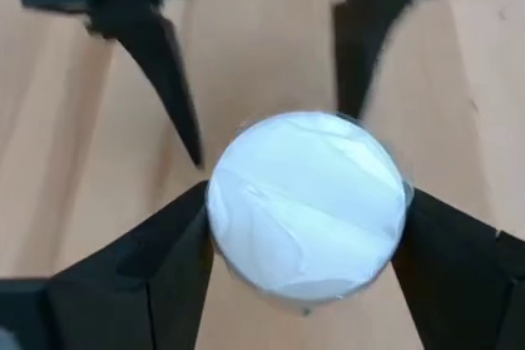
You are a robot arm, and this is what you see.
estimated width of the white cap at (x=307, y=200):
4.1 centimetres.
